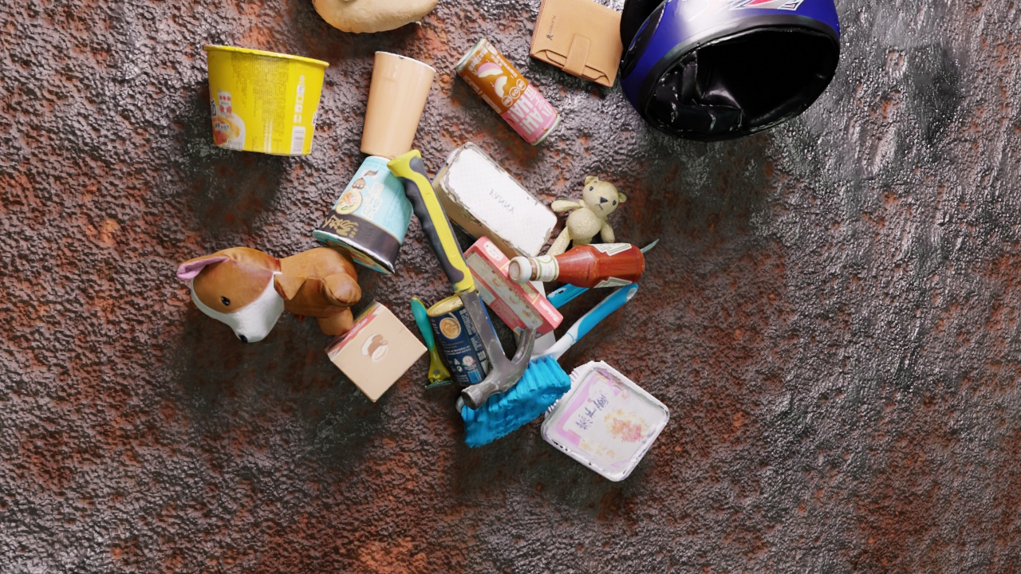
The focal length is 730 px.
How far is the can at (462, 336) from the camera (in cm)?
98.0
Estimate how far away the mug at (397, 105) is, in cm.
91.9
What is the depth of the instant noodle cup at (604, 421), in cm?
105.7
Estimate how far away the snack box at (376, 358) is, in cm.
92.9
